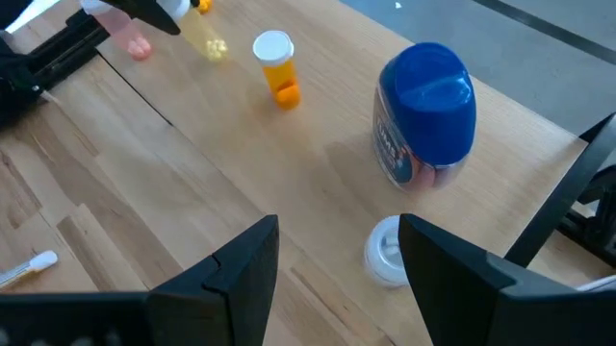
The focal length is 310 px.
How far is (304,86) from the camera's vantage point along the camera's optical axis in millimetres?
267

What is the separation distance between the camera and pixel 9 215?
419 millimetres

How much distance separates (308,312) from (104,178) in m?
0.33

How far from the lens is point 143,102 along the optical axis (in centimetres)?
46.9

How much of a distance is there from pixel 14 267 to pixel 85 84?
0.28 metres

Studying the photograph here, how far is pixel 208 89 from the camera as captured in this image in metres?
0.28

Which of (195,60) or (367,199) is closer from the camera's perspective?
(367,199)

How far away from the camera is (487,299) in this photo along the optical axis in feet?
0.20

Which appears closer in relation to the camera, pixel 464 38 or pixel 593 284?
pixel 593 284

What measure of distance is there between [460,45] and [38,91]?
1585 mm

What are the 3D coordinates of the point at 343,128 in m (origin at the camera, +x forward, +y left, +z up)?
(0.248, -0.023, 0.036)

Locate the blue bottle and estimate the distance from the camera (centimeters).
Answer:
(429, 110), 14.5 centimeters

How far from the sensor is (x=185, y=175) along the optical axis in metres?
0.42

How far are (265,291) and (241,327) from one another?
18 millimetres

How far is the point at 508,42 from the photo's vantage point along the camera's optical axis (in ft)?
4.78

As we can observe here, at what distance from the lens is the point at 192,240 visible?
1.257 ft

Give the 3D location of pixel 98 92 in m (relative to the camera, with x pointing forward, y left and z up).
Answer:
(0.485, 0.340, 0.128)

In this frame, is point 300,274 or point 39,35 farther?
point 39,35
